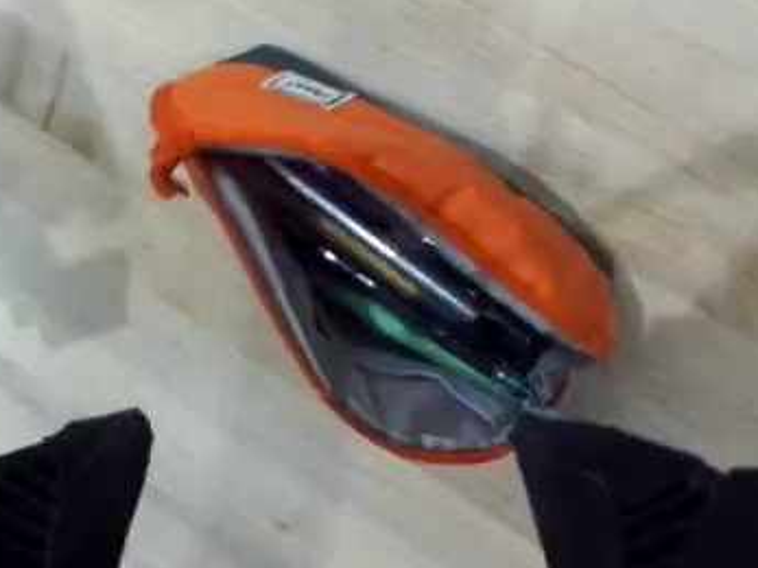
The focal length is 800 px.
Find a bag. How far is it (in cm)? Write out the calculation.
Location: (435, 293)
Endpoints: (275, 325), (458, 149)
Size in pixels = sqrt((458 - 275)**2 + (325 - 149)**2) = 254 px
Physical size ~ 10.5 cm
Distance = focal length * physical size / size in pixels = 800 * 10.5 / 254 = 33.1 cm
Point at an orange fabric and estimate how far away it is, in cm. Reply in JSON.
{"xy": [217, 110], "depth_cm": 33.2}
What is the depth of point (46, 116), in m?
0.456
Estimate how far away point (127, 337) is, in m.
0.463
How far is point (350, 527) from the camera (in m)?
0.432
